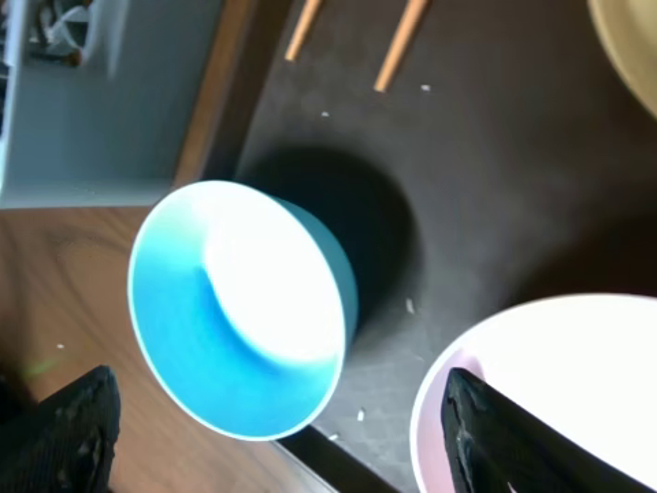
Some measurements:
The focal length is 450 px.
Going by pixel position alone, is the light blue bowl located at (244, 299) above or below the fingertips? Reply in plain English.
In the photo, the light blue bowl located at (244, 299) is above the fingertips.

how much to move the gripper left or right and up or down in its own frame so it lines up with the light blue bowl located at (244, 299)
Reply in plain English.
The sideways and vertical offset from the gripper's axis to the light blue bowl located at (244, 299) is 1.8 cm left and 6.1 cm down.

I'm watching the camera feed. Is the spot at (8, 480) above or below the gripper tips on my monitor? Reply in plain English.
The spot at (8, 480) appears below the gripper tips in the image.

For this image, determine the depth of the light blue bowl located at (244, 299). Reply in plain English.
The range from the camera to the light blue bowl located at (244, 299) is 25.0 cm.

